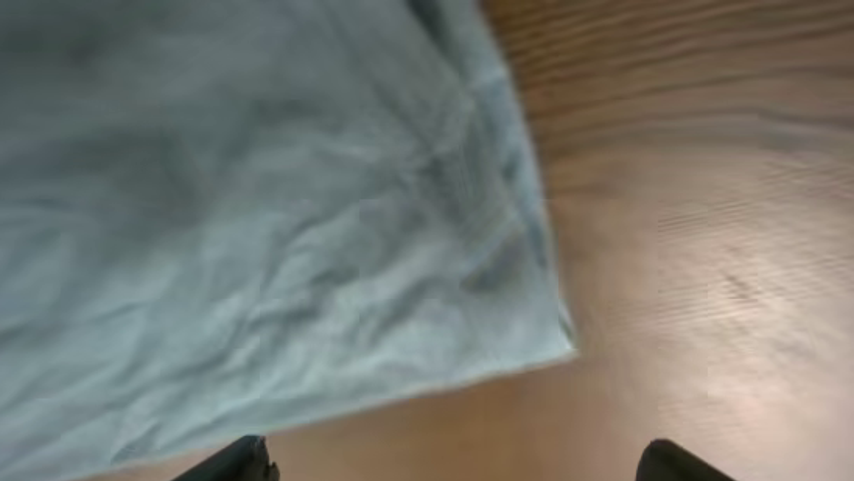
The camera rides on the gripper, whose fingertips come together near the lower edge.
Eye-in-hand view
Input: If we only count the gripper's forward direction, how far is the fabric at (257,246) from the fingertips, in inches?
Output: 1.9 in.
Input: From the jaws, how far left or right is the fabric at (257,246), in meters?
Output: 0.050 m left.
